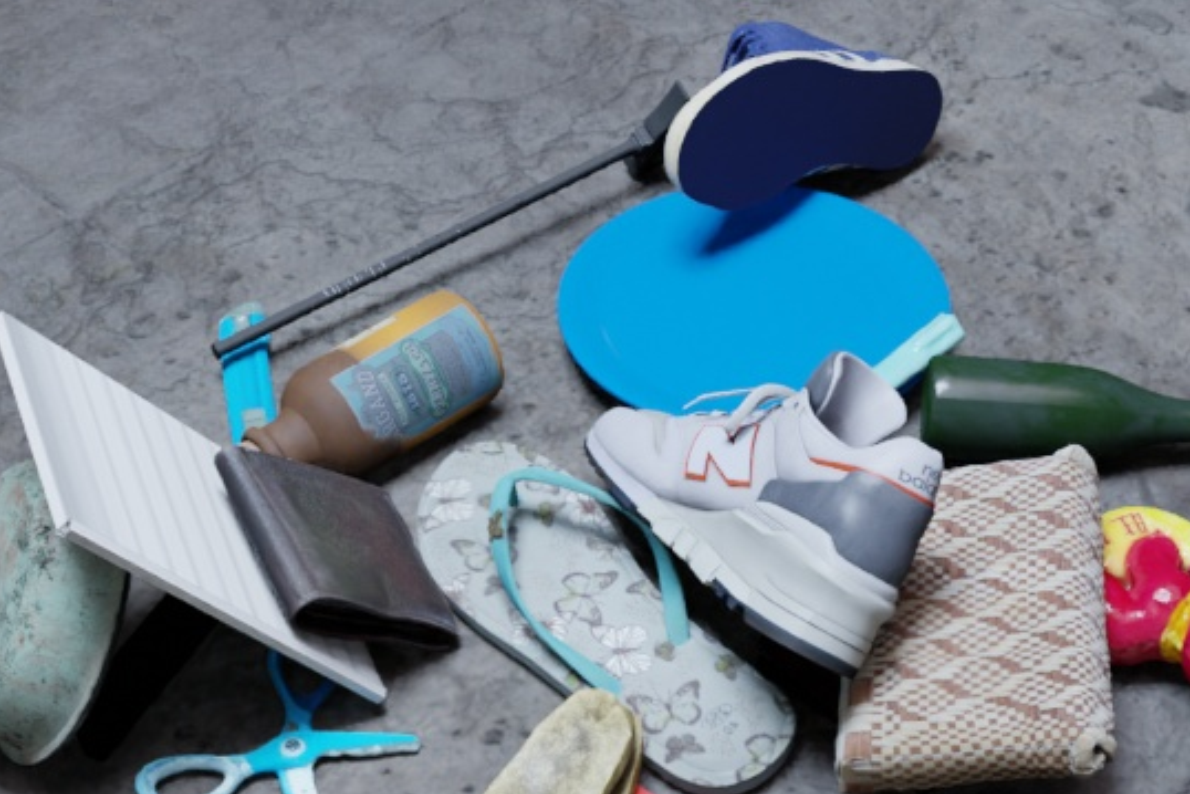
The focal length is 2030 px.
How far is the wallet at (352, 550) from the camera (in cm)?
99.0
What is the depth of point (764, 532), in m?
0.940
